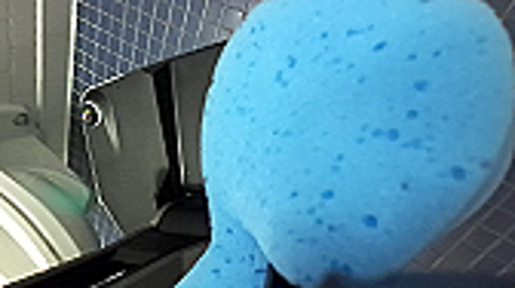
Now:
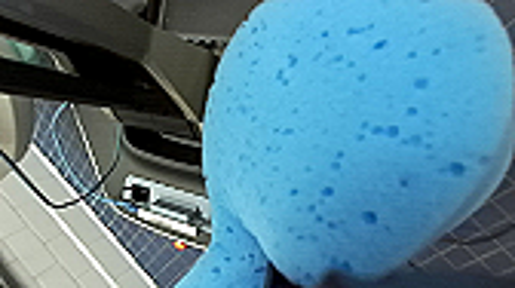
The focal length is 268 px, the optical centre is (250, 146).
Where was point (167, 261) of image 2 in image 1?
out of view
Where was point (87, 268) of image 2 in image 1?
out of view
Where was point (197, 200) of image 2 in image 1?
out of view
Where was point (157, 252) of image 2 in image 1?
out of view
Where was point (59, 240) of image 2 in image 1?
out of view
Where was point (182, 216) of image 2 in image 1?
out of view
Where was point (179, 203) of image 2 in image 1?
out of view
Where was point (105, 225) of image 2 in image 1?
out of view
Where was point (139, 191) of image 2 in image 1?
out of view
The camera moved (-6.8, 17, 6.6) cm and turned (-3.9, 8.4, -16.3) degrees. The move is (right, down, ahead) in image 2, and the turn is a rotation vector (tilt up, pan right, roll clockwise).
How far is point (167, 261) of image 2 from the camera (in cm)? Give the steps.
Same point in image 1: out of view, so can't triangulate
Estimated depth ≈ 94.0 cm
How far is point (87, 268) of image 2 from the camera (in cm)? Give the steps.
Same point in image 1: out of view, so can't triangulate
Estimated depth ≈ 90.4 cm
